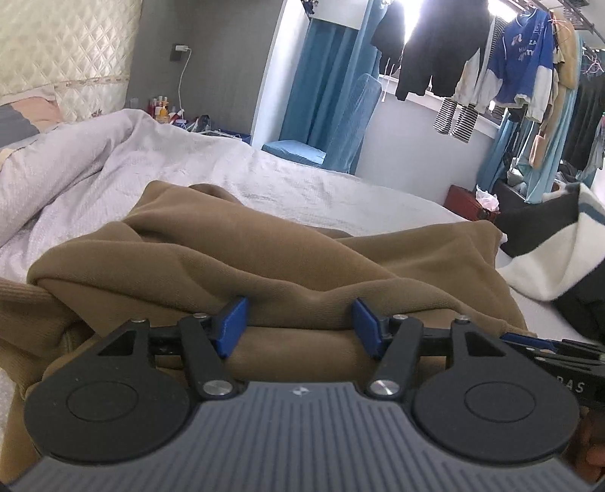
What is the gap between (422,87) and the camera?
120.5cm

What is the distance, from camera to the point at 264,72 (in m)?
1.24

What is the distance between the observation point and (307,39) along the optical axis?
1.79 meters

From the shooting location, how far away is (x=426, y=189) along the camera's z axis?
225.4 centimetres

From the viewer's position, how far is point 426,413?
50 millimetres

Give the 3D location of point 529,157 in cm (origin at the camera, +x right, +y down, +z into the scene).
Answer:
(134.9, -47.4, 124.2)

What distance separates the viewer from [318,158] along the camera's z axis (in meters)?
1.66

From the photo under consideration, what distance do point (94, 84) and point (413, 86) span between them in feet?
4.51

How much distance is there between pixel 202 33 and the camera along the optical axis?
113.2cm

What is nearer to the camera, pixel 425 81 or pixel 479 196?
pixel 425 81

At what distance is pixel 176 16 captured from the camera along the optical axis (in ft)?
3.14

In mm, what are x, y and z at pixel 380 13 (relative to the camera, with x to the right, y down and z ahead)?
(558, -1626, 1533)

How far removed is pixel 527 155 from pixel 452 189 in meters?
0.90

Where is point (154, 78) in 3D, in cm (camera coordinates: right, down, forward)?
(-70.7, -75.1, 105.4)

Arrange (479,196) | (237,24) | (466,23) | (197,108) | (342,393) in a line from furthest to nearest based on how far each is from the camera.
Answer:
(479,196)
(197,108)
(237,24)
(466,23)
(342,393)

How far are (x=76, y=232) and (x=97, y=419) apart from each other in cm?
36.2

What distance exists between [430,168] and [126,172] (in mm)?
2264

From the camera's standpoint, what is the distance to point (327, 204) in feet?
1.82

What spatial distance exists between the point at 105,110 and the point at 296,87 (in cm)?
155.1

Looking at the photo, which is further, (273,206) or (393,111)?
(393,111)

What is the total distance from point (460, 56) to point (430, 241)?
1211mm

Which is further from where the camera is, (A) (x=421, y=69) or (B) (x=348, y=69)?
(B) (x=348, y=69)

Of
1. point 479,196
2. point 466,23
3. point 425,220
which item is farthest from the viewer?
point 479,196
